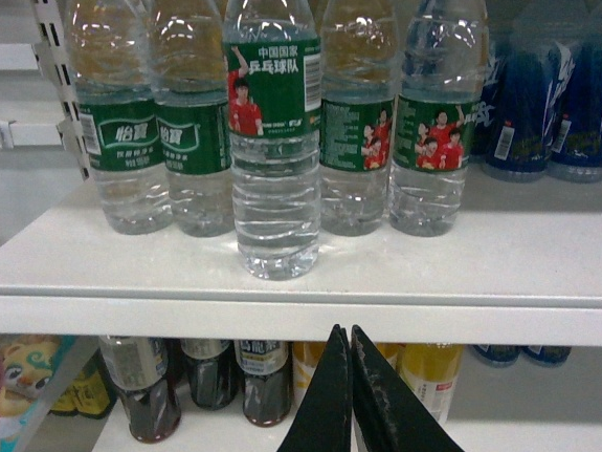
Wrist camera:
How far off is the point at (x=89, y=229) from whoever took this picture? [cm] Digits only. 38.7
Please tell me the depth of the point at (x=275, y=36) as seen from the camera. [cm] Digits only. 23.3
Quick one: depth of the point at (x=398, y=72)? [cm] Digits only. 32.0
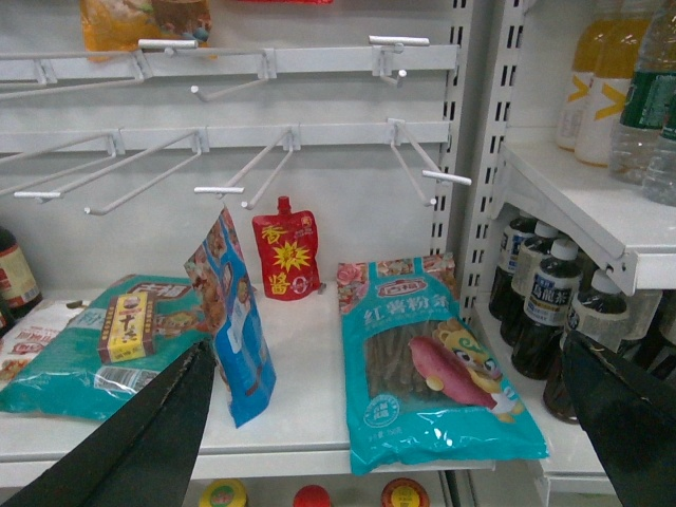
How far off is the point at (x=24, y=456) from whoever took this picture? [cm] Digits only. 45.3
Please tell me the depth of the point at (x=312, y=136) as seen from the camera. [cm] Digits only. 60.6
Quick one: depth of the point at (x=139, y=60)? [cm] Digits only. 53.7
